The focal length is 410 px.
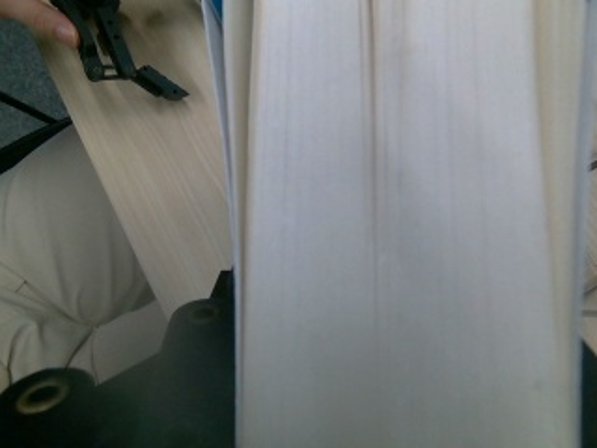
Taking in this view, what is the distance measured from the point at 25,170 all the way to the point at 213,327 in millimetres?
455

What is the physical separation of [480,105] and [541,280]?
28 millimetres

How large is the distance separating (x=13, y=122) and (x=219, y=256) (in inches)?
44.32

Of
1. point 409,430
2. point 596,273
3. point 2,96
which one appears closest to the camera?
point 409,430

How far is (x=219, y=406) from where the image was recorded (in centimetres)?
6.1

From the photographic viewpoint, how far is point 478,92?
6.1cm

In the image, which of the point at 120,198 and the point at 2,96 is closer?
the point at 120,198

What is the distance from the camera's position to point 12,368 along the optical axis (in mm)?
356

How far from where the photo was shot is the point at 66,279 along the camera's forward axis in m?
0.41

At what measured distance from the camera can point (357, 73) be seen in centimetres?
6.5

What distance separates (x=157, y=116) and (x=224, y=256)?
137 millimetres

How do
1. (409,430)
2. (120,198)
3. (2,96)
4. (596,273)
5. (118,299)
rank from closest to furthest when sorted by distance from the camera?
(409,430) → (596,273) → (120,198) → (118,299) → (2,96)

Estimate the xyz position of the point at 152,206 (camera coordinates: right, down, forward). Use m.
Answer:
(-0.119, -0.014, 0.333)

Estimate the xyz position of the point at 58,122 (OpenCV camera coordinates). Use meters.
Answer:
(-0.320, -0.136, 0.544)

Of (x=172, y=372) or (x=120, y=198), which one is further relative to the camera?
(x=120, y=198)

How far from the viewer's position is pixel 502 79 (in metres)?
0.06

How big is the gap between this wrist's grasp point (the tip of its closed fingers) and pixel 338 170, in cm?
5.1

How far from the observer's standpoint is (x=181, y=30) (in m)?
0.36

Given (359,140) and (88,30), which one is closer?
(359,140)

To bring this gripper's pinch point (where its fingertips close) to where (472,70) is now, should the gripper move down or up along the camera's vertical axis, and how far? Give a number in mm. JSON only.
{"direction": "up", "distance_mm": 30}

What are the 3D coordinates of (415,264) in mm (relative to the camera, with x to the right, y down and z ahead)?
(18, 6, 61)

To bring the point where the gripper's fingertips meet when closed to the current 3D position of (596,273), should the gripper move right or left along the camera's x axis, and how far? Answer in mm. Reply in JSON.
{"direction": "right", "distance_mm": 203}

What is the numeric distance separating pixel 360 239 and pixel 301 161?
15 millimetres

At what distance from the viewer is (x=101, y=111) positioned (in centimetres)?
35.5

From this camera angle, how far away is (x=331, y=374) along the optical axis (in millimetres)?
60

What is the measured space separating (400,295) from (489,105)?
3.2 cm

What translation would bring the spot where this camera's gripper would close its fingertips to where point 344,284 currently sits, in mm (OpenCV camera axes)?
(-4, 3, -50)
